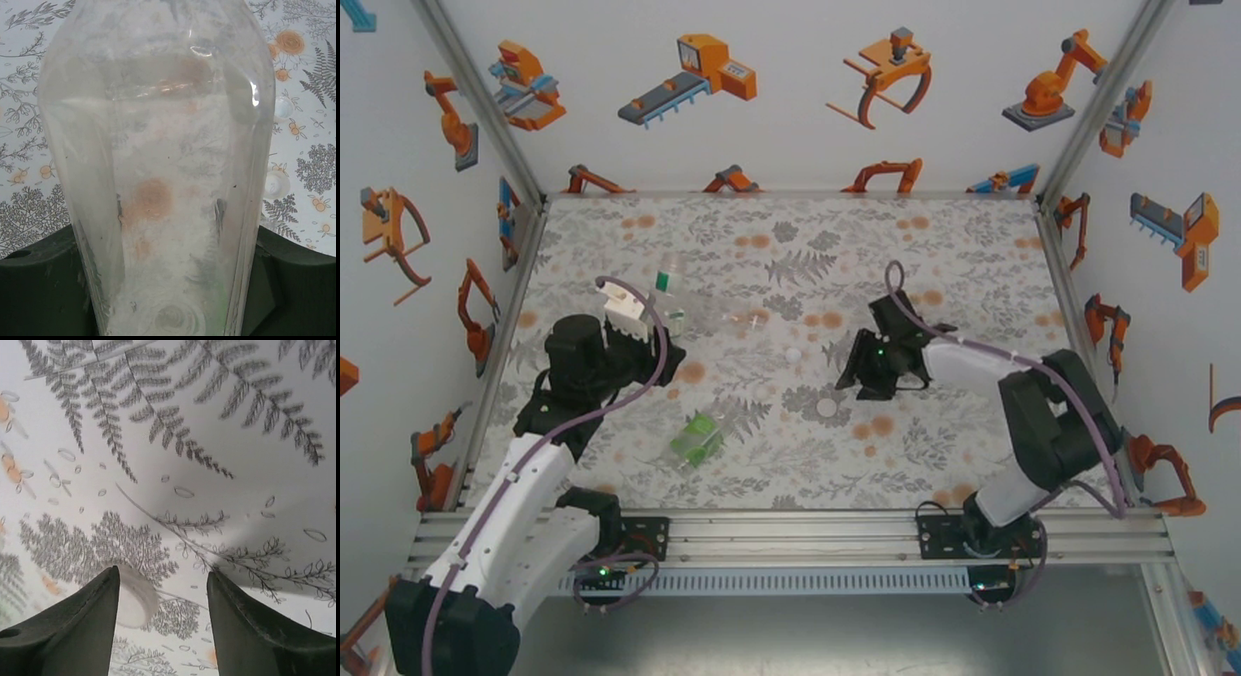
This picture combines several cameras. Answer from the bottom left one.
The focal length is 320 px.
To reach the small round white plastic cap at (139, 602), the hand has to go left.
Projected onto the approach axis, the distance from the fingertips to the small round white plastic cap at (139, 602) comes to 1.1 centimeters.
